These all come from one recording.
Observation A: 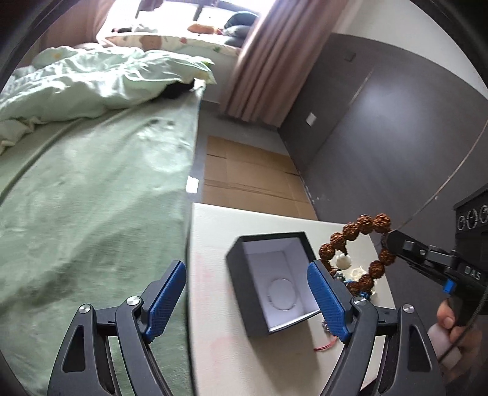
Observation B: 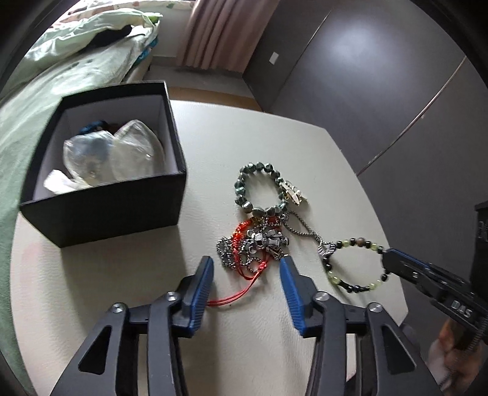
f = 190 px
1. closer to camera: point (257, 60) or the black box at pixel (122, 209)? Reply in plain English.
Of the two, point (257, 60) and the black box at pixel (122, 209), the one nearest the camera is the black box at pixel (122, 209).
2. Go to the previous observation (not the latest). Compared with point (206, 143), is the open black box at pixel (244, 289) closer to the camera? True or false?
true
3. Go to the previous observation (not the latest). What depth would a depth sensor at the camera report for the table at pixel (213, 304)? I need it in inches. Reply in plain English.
The distance from the camera to the table at pixel (213, 304) is 8.2 inches.
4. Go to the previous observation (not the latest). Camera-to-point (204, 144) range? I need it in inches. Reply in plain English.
Point (204, 144) has a depth from the camera of 46.3 inches.
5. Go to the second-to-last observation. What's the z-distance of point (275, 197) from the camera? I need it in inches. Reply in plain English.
Along the camera's viewing axis, point (275, 197) is 43.2 inches out.
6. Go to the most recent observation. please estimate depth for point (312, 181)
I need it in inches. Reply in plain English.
Looking through the camera, point (312, 181) is about 8.8 inches away.
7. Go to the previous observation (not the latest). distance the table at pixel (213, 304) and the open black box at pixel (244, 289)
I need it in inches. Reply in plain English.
As the crow flies, the table at pixel (213, 304) to the open black box at pixel (244, 289) is 1.8 inches.
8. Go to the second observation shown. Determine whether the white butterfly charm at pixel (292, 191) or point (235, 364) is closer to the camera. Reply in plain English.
The white butterfly charm at pixel (292, 191) and point (235, 364) differ in depth, and the closer of them is point (235, 364).
